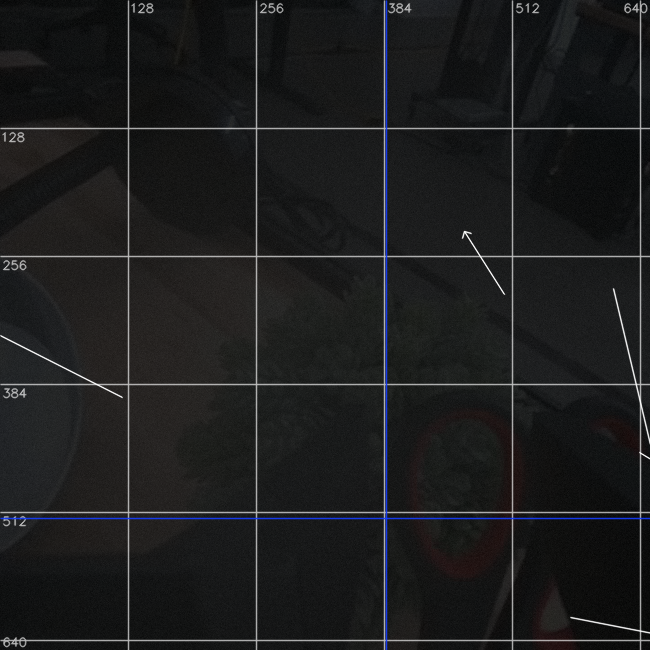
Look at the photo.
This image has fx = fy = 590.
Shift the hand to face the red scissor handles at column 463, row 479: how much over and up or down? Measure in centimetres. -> 1.0 centimeters to the right, 6.0 centimeters down
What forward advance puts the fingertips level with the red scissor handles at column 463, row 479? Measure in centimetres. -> 6.8 centimeters
